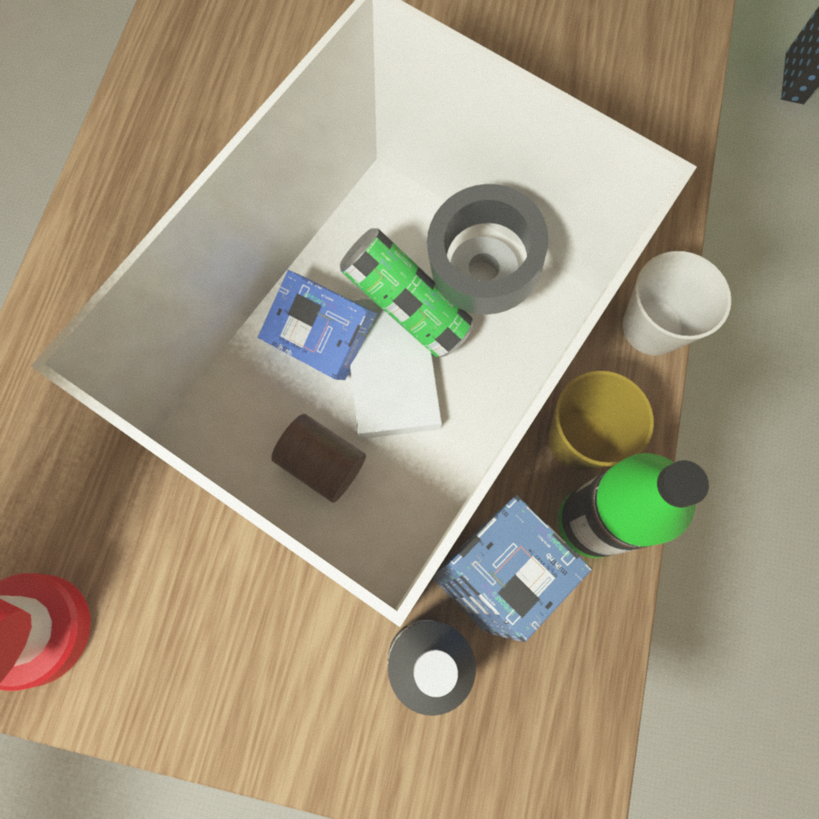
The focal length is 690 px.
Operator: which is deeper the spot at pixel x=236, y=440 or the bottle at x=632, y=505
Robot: The spot at pixel x=236, y=440, by depth.
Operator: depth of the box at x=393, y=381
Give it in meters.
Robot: Close to 0.675 metres.
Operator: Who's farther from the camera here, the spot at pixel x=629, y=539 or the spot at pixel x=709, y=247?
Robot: My answer is the spot at pixel x=709, y=247.
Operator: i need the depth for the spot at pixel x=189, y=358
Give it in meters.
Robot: 0.650 metres or so.
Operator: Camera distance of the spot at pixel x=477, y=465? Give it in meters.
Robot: Roughly 0.678 metres.
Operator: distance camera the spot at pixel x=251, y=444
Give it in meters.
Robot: 0.678 metres, roughly.
